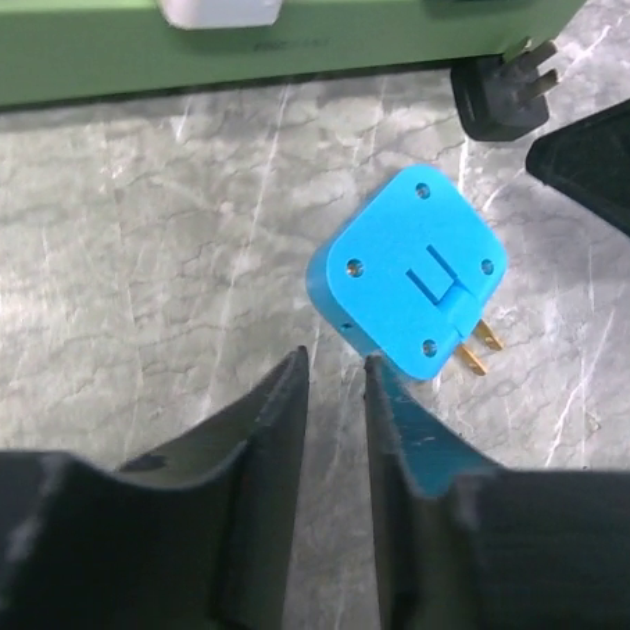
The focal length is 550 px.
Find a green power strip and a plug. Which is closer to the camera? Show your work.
Green power strip: at (86, 36), depth ~ 12.5 cm
Plug: at (404, 279), depth ~ 17.5 cm
Depths: 12.5 < 17.5
Answer: green power strip
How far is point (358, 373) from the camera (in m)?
0.180
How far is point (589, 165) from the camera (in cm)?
17.5
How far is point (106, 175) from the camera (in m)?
0.152
